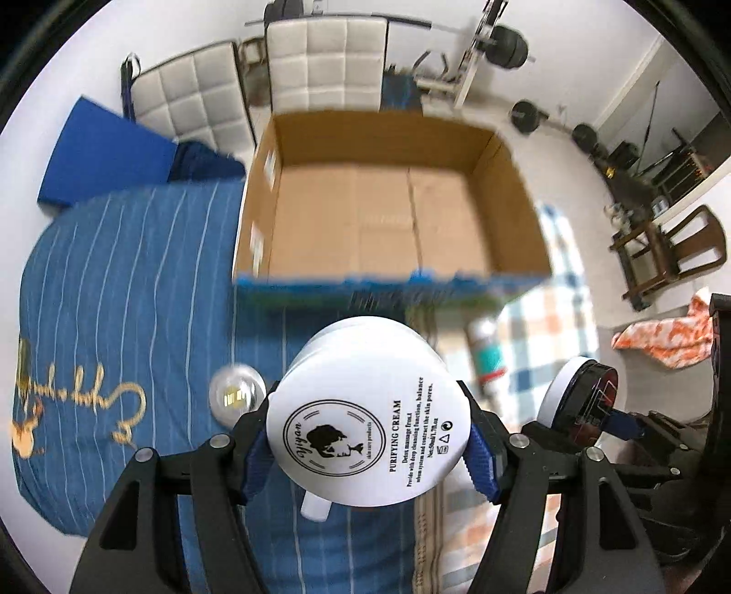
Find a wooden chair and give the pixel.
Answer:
(672,255)

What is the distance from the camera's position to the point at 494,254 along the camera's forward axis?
382mm

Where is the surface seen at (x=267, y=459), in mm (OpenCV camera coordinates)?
(-35, 53, 84)

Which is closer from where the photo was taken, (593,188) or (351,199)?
(351,199)

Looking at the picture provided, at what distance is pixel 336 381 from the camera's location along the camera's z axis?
0.082 m

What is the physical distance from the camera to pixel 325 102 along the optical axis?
0.770 m

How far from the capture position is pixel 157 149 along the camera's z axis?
0.533 meters

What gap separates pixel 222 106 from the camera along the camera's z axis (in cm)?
58.9

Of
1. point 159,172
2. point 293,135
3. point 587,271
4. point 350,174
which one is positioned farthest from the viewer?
point 587,271

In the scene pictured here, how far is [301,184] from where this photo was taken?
38.2cm

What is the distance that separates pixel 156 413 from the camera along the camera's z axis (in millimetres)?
275

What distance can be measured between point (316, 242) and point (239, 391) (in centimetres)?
21.0

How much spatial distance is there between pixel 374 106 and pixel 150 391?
1028 millimetres

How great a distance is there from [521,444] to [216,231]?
16.51 inches

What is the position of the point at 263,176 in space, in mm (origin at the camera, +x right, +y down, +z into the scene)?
(-126, -161, 298)

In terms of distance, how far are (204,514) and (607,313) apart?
1878 mm

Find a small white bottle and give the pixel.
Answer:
(315, 507)

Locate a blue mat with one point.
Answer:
[105,151]

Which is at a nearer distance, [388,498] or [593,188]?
[388,498]

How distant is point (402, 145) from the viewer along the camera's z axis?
357 mm
